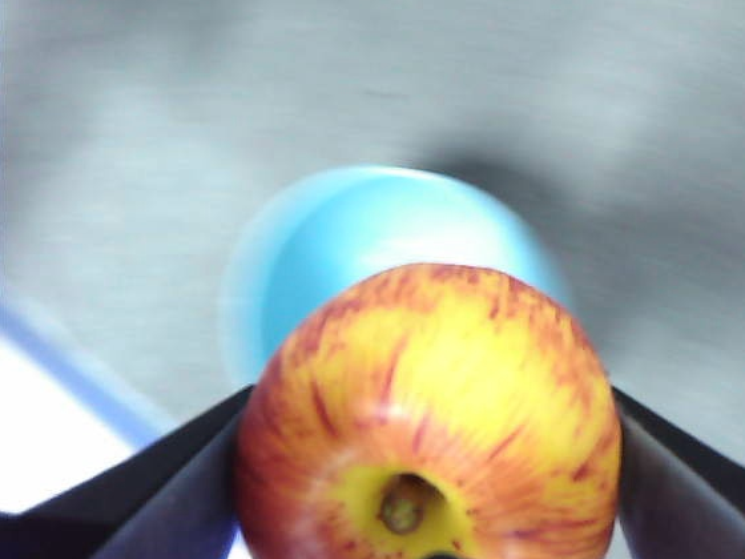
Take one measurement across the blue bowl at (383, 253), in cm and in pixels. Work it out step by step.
Actual size ≈ 15.0 cm
Edges: (222, 294), (517, 217)
Apparent size = √((517 − 222)² + (294 − 217)²) = 305 px
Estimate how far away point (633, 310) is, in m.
0.245
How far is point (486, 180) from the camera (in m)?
0.260
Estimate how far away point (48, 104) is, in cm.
32.4
